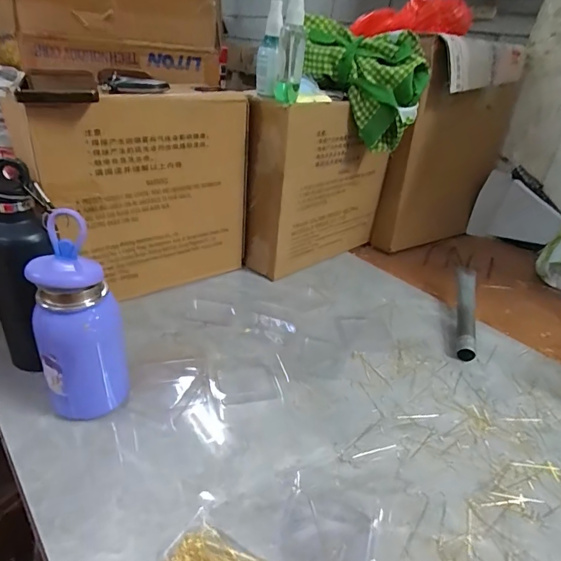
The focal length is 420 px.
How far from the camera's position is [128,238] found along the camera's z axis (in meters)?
0.59

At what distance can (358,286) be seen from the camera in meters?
0.71

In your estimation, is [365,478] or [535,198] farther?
[535,198]

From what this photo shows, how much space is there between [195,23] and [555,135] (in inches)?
30.13

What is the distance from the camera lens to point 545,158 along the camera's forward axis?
90.3 centimetres

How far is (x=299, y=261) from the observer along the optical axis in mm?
743

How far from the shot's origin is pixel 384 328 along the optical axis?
61.8 centimetres

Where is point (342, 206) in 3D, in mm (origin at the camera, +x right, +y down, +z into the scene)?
(111, -132, 757)

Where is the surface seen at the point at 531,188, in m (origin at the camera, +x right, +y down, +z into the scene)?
(0.542, -0.200, 0.916)

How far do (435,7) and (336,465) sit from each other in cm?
73.7

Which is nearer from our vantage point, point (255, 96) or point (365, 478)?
point (365, 478)

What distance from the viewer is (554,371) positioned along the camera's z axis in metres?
0.57

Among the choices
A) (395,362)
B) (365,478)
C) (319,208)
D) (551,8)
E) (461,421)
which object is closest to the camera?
(365,478)

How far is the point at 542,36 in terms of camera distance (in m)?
0.84

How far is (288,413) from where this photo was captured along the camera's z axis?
465 mm

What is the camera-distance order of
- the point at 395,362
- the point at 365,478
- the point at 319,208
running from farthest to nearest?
1. the point at 319,208
2. the point at 395,362
3. the point at 365,478

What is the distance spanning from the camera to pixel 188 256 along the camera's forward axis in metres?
0.66

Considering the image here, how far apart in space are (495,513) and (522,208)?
763 mm

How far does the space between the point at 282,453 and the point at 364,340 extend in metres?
0.22

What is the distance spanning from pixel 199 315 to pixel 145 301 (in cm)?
9.5

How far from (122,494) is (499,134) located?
38.77 inches

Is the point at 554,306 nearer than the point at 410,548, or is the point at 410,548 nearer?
the point at 410,548

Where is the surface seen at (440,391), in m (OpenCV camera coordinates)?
(0.194, 0.135, 0.514)
